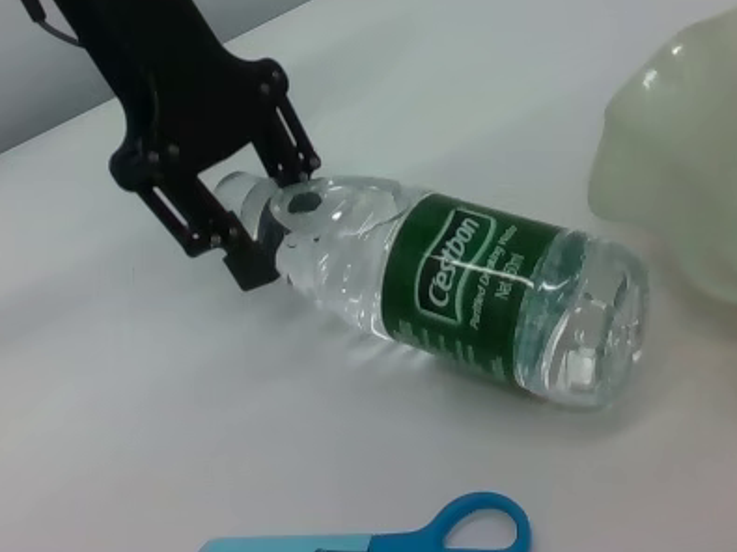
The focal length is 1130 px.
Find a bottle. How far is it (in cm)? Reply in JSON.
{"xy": [540, 306], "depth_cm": 38.1}
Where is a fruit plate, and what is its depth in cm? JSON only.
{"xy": [706, 125], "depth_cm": 47.9}
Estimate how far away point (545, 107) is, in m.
0.600
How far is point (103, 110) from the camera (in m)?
0.819
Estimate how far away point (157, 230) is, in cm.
63.8
